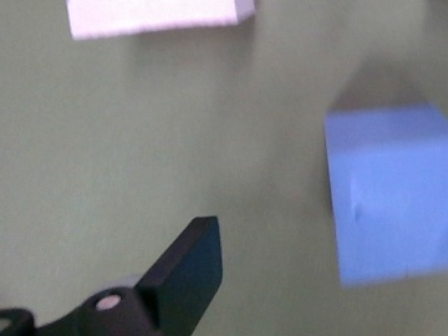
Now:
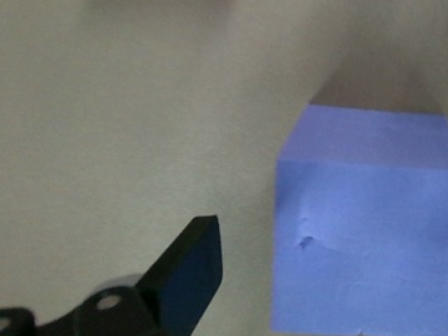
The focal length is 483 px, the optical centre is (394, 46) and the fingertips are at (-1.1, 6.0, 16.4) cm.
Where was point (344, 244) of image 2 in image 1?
[385, 208]
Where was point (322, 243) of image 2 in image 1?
[370, 211]
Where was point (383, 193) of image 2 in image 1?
[406, 167]
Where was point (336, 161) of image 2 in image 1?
[369, 150]
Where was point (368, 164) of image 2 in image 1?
[392, 149]
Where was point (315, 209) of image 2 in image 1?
[361, 188]
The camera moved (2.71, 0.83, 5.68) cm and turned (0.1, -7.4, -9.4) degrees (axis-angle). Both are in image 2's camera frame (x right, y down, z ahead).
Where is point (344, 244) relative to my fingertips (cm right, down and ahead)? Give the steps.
Match in image 1: (385, 208)
Lens distortion: small
With the camera's turn undone = (385, 208) rotated by (-0.1, 7.4, 9.4) degrees = (421, 211)
Shift in x = 421 - 344 = 77 px
Pixels from centre = 421 - 394 = 27 px
Depth = (focal length · move right - pixels from centre · move ahead) / shift = (483 · 2.71 - 27 · 5.68) / 77 = (1308.93 - 153.36) / 77 = 1155.57 / 77 = 15.0 cm
Right of the camera = (x - centre x) · depth / focal length = (344 - 394) · 15.0 / 483 = -1.6 cm
Down from the camera = (y - centre y) · depth / focal length = (244 - 46) · 15.0 / 483 = 6.1 cm
Offset = (right, down, depth) - fingertips = (-1.6, 6.1, 15.0) - (-1.1, 6.0, 16.4) = (-0.5, 0.1, -1.4) cm
Between the fingers? yes
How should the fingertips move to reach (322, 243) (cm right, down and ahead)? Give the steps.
Match in image 1: (370, 211)
Lens distortion: small
With the camera's turn undone = (370, 211) rotated by (-0.1, 7.4, 9.4) degrees = (405, 211)
Shift in x = 405 - 322 = 83 px
Pixels from centre = 405 - 394 = 11 px
Depth = (focal length · move right - pixels from centre · move ahead) / shift = (483 · 2.71 - 11 · 5.68) / 83 = (1308.93 - 62.48) / 83 = 1246.45 / 83 = 15.0 cm
Right of the camera = (x - centre x) · depth / focal length = (322 - 394) · 15.0 / 483 = -2.2 cm
Down from the camera = (y - centre y) · depth / focal length = (243 - 46) · 15.0 / 483 = 6.1 cm
Offset = (right, down, depth) - fingertips = (-2.2, 6.1, 15.0) - (-1.1, 6.0, 16.4) = (-1.1, 0.1, -1.4) cm
Between the fingers? yes
